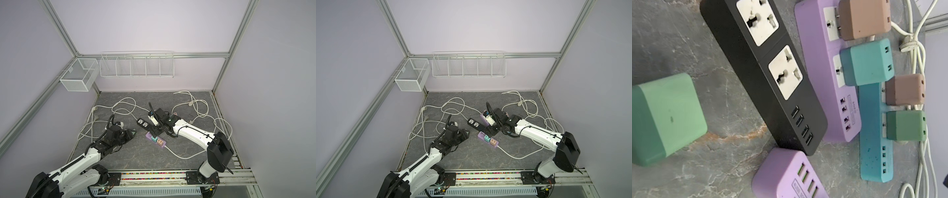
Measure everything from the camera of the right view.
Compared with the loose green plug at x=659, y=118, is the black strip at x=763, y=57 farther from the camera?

yes

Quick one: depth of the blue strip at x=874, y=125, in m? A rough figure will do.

0.37

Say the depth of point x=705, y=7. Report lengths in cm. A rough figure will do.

17

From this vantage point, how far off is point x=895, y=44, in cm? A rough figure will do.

54

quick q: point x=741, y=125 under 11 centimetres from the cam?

no

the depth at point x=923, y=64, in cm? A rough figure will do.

67

